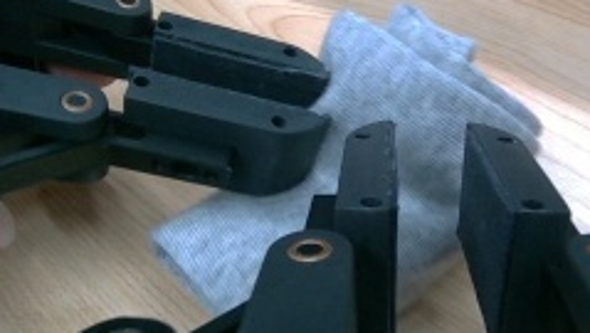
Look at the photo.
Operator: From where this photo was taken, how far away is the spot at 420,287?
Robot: Around 10.0 cm.
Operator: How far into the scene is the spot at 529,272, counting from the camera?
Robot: Its depth is about 6.9 cm.
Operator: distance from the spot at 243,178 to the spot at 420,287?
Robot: It's about 3.9 cm.
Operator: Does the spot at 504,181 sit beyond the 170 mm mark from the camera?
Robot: no
